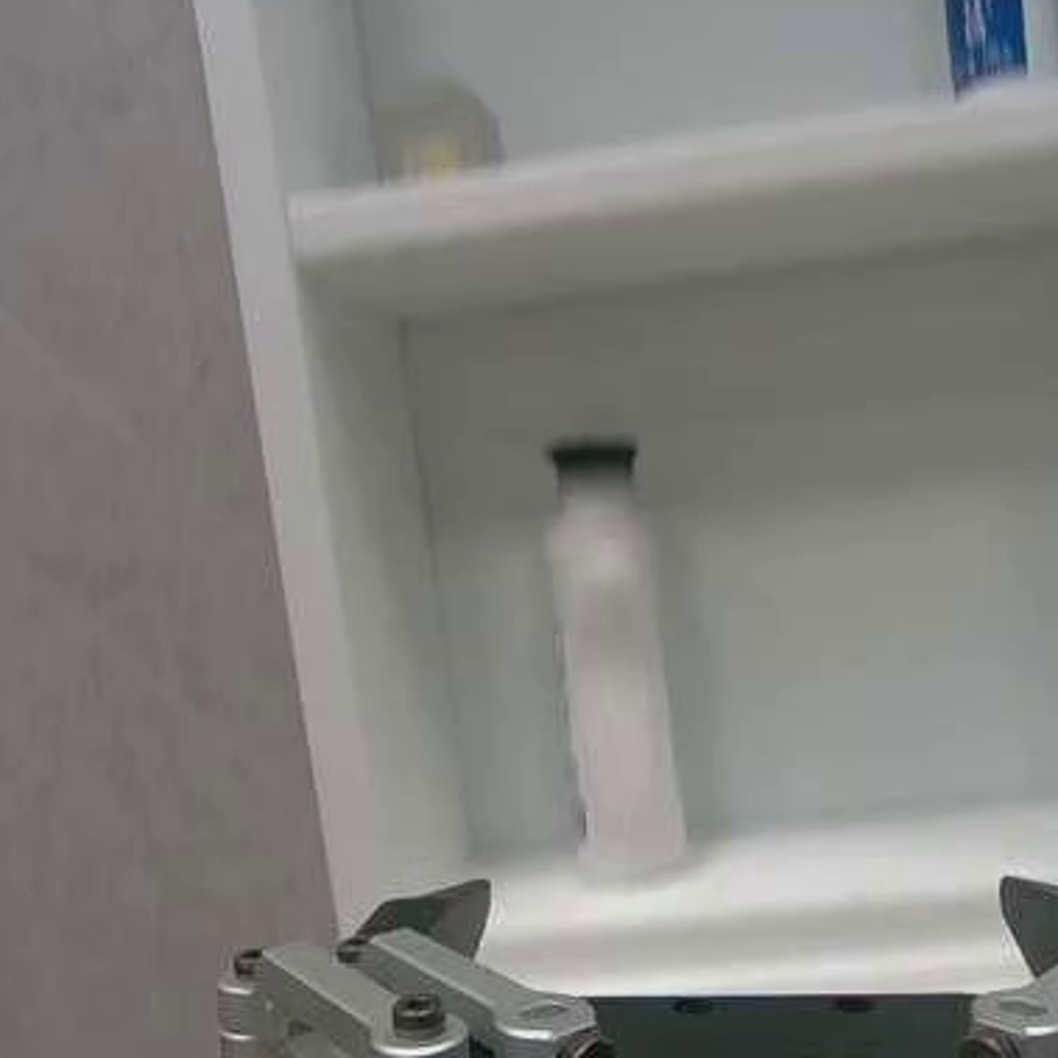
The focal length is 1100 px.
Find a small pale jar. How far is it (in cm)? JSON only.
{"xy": [431, 132], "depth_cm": 34.8}
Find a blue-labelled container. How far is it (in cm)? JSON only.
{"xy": [992, 20], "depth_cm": 35.4}
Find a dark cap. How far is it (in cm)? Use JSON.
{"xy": [595, 459], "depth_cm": 36.0}
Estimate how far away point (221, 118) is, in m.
0.313
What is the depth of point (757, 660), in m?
0.415
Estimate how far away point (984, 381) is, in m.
0.398
